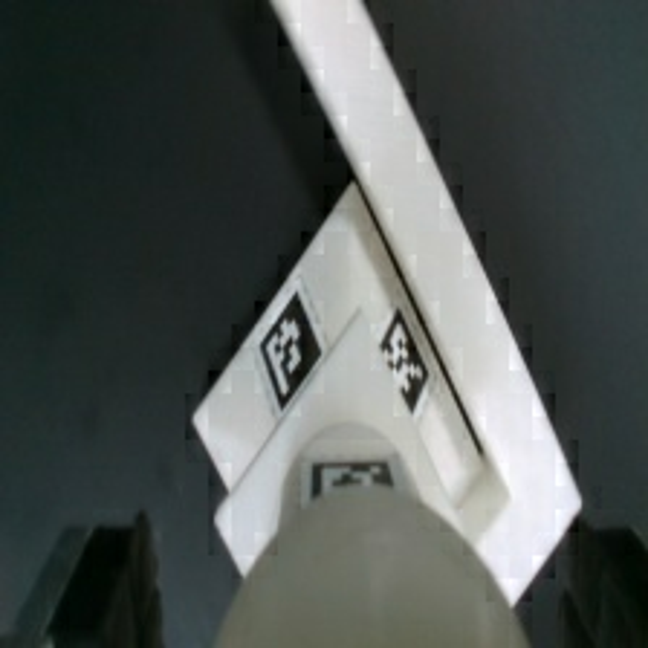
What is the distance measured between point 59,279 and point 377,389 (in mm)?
137

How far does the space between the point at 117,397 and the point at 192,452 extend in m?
0.033

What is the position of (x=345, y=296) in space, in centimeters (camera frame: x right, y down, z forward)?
(0.6, -0.5, 17.0)

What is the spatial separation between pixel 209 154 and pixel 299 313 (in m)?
0.052

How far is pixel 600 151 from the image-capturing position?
18.7 cm

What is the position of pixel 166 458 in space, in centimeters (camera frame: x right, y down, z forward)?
(-6.8, 3.3, 19.3)

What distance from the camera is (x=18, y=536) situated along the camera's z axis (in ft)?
0.636

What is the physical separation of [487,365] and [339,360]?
6.3 cm

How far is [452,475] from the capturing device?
0.604 feet

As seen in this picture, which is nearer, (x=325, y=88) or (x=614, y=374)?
(x=325, y=88)

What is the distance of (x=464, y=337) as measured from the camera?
0.161 metres

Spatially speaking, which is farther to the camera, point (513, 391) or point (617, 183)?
point (617, 183)

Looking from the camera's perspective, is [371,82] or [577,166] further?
[577,166]

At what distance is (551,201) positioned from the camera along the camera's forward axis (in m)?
0.188

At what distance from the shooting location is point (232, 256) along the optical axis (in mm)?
187

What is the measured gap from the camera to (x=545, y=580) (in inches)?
7.95

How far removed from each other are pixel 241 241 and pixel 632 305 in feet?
0.538

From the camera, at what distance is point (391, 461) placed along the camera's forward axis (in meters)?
0.121

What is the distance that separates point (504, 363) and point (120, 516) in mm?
159

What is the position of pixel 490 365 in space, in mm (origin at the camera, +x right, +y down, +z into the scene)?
(57, 9, 162)

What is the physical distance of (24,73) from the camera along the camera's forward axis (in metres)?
0.179
